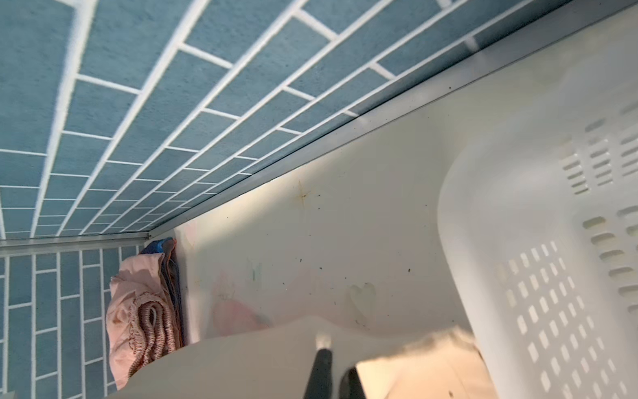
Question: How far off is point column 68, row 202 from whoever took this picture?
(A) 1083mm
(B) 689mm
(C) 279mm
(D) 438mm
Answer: (D) 438mm

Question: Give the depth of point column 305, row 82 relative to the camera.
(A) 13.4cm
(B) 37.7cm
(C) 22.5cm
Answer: (C) 22.5cm

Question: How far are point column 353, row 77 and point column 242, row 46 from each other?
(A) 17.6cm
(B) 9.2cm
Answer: (B) 9.2cm

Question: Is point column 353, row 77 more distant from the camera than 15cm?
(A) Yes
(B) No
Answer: (A) Yes

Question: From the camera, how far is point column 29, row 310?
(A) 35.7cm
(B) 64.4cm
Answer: (B) 64.4cm

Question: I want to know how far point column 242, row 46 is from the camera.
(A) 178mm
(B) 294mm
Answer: (A) 178mm

